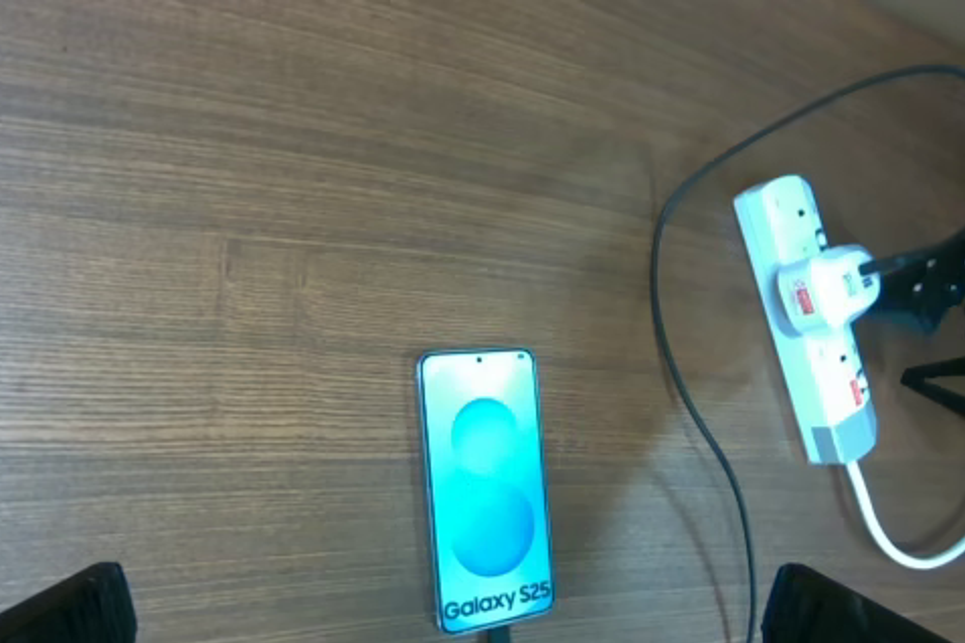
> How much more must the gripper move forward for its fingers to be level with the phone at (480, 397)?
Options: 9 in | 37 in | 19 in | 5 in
9 in
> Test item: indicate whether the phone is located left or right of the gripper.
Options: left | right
right
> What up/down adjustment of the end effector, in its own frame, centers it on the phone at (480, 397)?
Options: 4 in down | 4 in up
4 in down
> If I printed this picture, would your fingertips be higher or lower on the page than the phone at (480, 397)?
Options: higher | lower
lower
